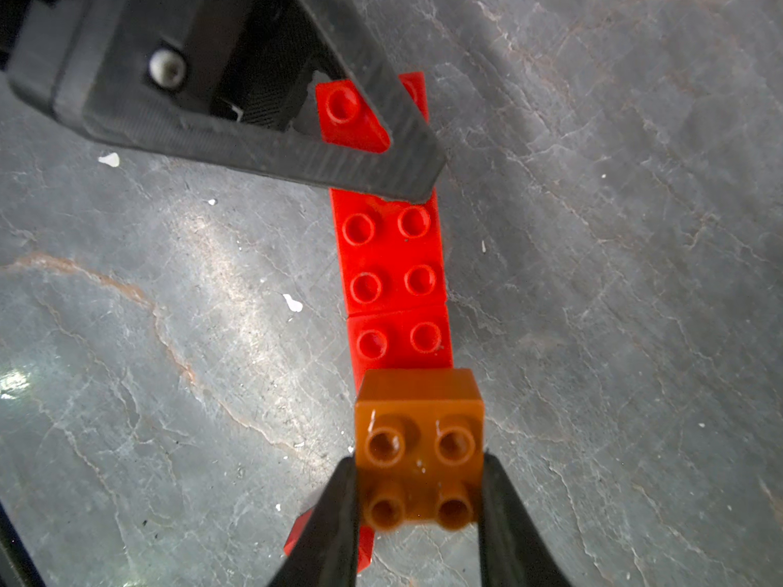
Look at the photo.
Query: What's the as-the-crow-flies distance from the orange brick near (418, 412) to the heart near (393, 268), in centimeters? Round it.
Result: About 4 cm.
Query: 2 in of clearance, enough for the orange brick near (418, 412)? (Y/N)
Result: Y.
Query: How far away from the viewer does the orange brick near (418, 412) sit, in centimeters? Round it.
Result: 8 cm from the camera.
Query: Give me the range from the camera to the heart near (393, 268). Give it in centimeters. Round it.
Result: Maybe 10 cm.
